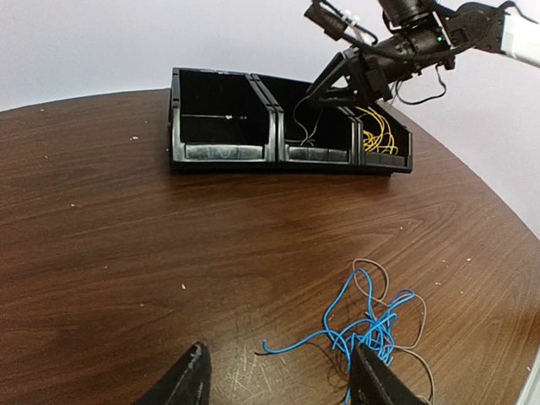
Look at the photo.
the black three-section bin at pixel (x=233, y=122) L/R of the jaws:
Left.
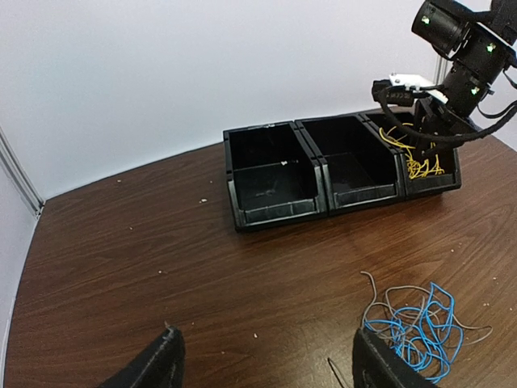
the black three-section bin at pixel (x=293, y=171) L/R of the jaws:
Right.
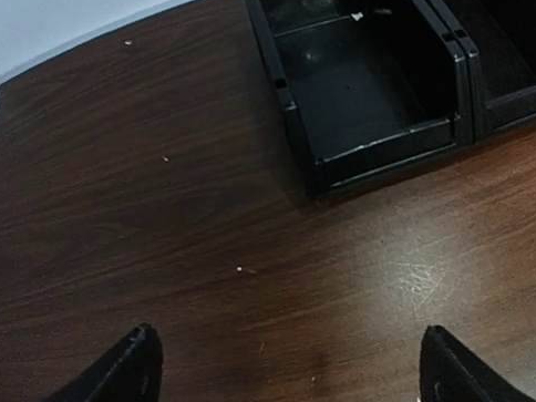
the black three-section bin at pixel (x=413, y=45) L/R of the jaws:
Right.
